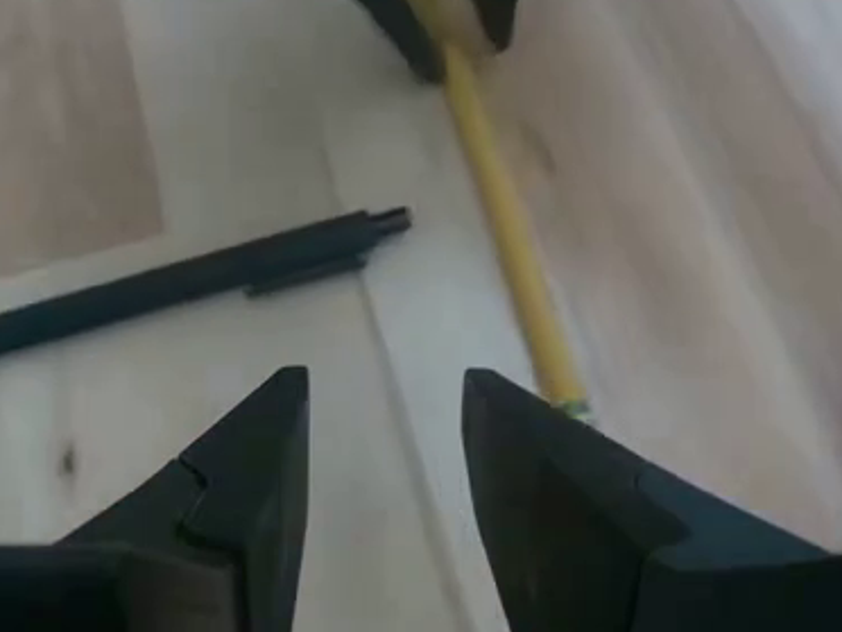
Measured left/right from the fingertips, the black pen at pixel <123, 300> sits 0.057 m left.
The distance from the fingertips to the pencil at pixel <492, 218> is 0.087 m.
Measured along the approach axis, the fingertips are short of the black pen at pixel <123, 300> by 0.066 m.
